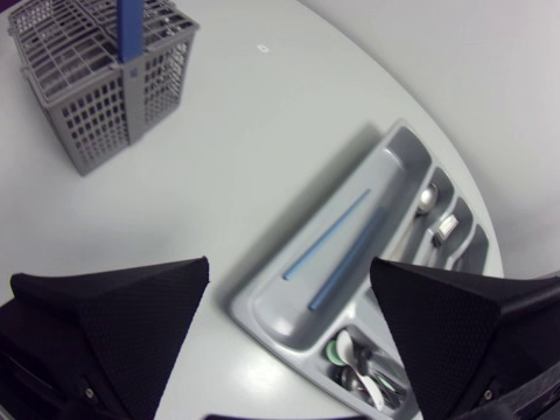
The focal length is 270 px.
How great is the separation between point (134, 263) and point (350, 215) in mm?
253

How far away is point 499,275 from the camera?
1.481 ft

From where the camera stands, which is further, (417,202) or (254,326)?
(417,202)

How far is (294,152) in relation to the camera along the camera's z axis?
1.076 ft

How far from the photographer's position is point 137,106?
0.205 metres

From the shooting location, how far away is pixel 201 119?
0.294 metres

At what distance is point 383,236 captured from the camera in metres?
0.300

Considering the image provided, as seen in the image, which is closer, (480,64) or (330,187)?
(330,187)

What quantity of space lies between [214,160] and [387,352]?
28.4cm

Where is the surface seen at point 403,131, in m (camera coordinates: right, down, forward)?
(0.186, -0.119, 0.359)

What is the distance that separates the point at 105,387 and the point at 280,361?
0.231 m

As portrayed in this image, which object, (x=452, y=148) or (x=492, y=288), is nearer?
(x=492, y=288)

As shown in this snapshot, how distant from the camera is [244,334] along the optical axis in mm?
233

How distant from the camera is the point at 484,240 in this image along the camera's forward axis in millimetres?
367

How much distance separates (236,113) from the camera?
0.315m

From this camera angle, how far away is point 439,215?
0.347 m

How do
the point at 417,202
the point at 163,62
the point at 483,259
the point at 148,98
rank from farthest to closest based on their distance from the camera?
1. the point at 483,259
2. the point at 417,202
3. the point at 148,98
4. the point at 163,62

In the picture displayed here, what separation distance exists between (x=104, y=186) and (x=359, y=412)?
379 mm

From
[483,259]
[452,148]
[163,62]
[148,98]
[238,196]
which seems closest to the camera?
[163,62]

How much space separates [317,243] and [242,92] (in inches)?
8.65

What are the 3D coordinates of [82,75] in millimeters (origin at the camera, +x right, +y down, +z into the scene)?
(-144, -93, 132)

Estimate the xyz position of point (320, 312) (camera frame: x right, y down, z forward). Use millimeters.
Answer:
(41, 107, 260)

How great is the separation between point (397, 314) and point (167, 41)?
23.4 centimetres
